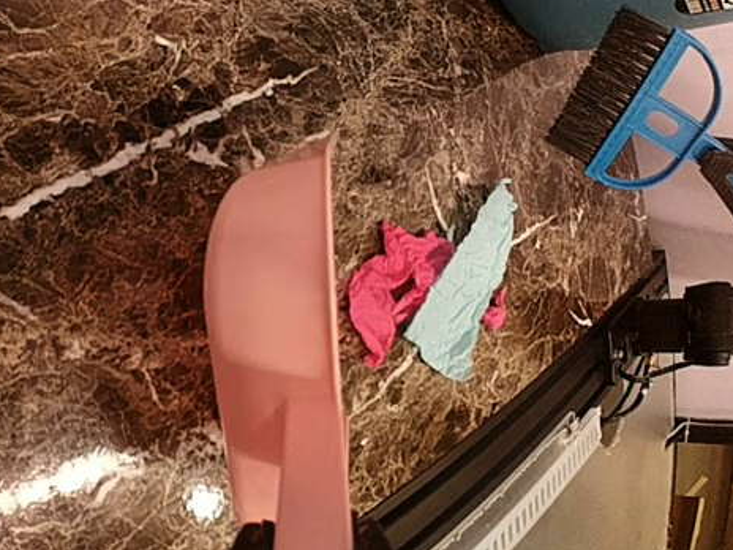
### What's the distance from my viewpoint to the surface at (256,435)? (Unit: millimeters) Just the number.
133

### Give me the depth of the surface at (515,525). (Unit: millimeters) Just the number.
397

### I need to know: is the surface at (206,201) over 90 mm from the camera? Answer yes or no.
Yes.

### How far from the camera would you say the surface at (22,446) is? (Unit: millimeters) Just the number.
164

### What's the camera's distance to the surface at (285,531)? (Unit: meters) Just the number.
0.082

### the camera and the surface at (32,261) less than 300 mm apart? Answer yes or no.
Yes.

